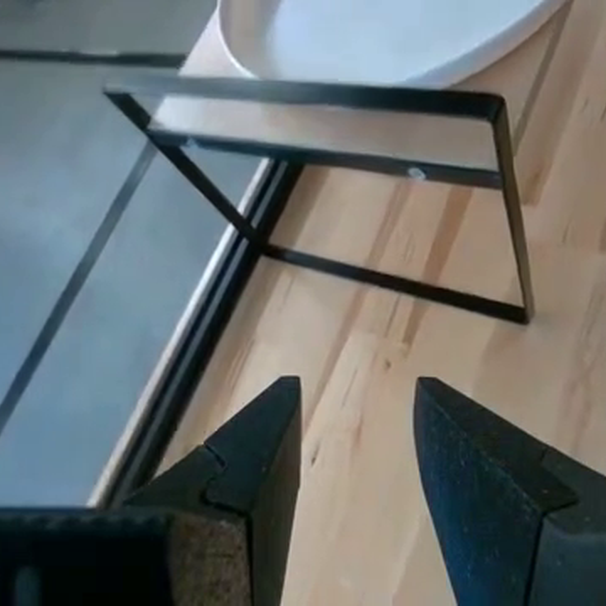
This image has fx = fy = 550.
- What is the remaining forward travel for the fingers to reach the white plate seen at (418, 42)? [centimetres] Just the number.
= 17.0
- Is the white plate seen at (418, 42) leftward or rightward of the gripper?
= right
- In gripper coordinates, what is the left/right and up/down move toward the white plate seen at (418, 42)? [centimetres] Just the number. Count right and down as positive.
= [3.5, -8.4]
